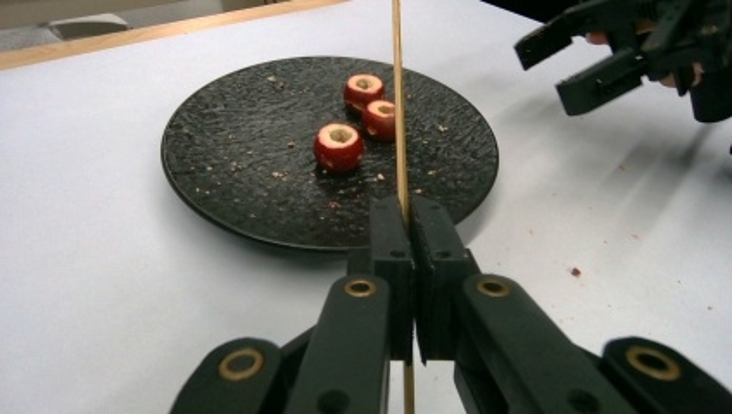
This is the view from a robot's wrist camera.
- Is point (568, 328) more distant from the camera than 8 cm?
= yes
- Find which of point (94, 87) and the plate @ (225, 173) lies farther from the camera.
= point (94, 87)
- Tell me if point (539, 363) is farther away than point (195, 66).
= no
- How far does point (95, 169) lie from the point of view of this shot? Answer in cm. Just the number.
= 23.1
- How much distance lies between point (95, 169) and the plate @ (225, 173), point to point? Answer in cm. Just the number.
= 8.9
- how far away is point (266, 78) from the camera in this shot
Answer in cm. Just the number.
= 29.0
